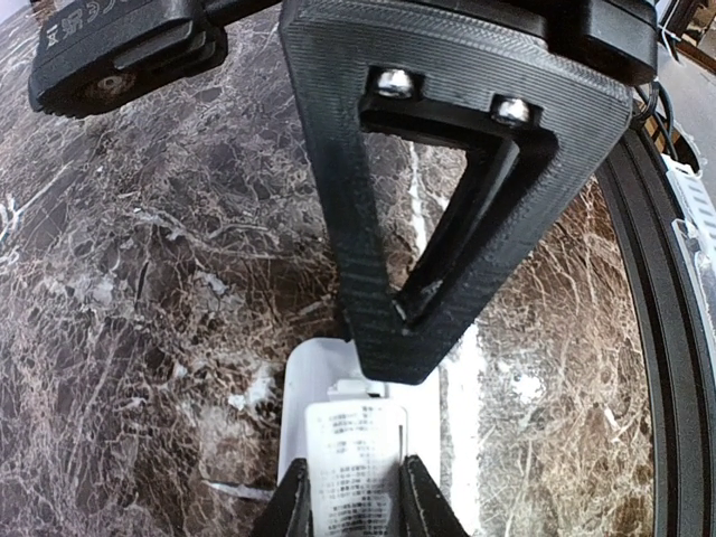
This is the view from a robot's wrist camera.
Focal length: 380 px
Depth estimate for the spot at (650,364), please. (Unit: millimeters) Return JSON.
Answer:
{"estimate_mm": 138}
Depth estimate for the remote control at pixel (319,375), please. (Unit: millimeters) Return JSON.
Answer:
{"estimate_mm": 113}
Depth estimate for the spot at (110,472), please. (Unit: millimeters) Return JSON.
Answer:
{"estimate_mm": 106}
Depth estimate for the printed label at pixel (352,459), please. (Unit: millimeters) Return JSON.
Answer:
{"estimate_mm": 89}
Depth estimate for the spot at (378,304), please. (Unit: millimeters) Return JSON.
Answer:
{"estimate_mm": 81}
